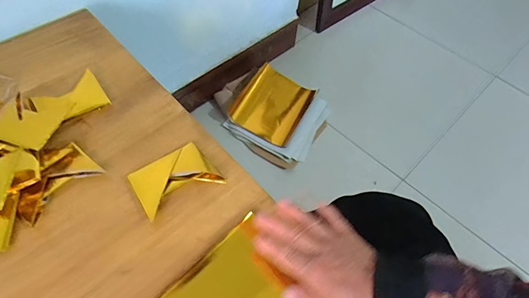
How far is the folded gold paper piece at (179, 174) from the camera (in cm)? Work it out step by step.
Endpoints: (138, 200), (209, 162)
Actual size ≈ 10.2 cm
Apparent size = √((209 - 138)² + (200 - 162)²) = 81 px
Focal length ≈ 360 px
Depth = focal length · actual size / apparent size = 360 · 10.2 / 81 = 45.3 cm
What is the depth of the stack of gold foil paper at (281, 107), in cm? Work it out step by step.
Endpoints: (214, 94), (308, 153)
Actual size ≈ 33.4 cm
Apparent size = √((308 - 214)² + (153 - 94)²) = 111 px
Depth = focal length · actual size / apparent size = 360 · 33.4 / 111 = 108.3 cm
